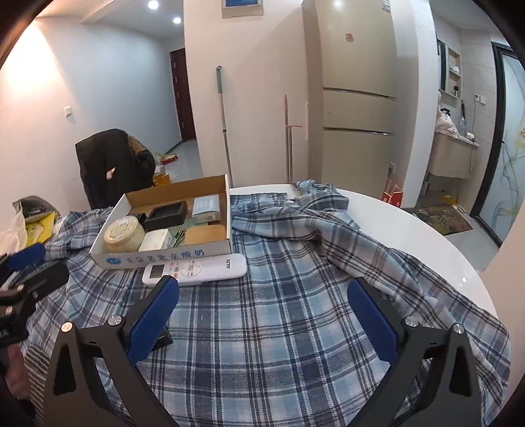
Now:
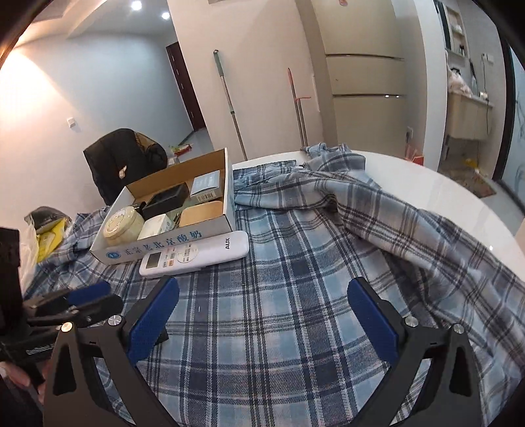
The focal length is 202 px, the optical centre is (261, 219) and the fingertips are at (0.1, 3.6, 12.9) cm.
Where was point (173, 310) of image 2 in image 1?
[174, 312]
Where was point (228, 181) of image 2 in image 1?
[230, 208]
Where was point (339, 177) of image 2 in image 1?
[326, 216]
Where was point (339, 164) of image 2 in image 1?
[326, 203]
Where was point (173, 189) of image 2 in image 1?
[173, 205]
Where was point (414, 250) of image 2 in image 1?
[382, 280]
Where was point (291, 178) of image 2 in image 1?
[284, 212]
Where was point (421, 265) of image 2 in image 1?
[386, 292]
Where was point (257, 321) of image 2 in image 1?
[253, 329]
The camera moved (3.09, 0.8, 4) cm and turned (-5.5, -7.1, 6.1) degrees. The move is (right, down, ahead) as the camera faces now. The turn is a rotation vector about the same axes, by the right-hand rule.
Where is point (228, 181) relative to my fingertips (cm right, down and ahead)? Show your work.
Match in image 1: (230, 208)
Lens distortion: small
Corrected for the turn = (230, 208) rotated by (5.5, 7.1, -6.1) degrees = (253, 191)
Parallax in x = 253 − 228 = 25 px
Pixels from centre = 253 − 261 = -8 px
Depth = (focal length × move right − pixels from centre × move ahead) ÷ parallax = (202 × 3.09 − (-8) × 4) ÷ 25 = (624.18 − (-32)) ÷ 25 = 656.18 ÷ 25 = 26.2 cm
Right of the camera ≈ -4.5 cm
Down from the camera ≈ -5.0 cm
Offset = (right, down, depth) − fingertips = (-4.5, -5.0, 26.2) − (0.1, 3.6, 12.9) = (-4.6, -8.6, 13.3) cm
Between the fingers? no
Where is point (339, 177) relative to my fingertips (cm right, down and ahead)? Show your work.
Match in image 1: (326, 216)
Lens distortion: too large to triangulate
Depth ≈ 21.8 cm
Right of the camera ≈ 9.0 cm
Down from the camera ≈ -4.9 cm
Offset = (right, down, depth) − fingertips = (9.0, -4.9, 21.8) − (0.1, 3.6, 12.9) = (8.9, -8.5, 8.9) cm
Between the fingers? no
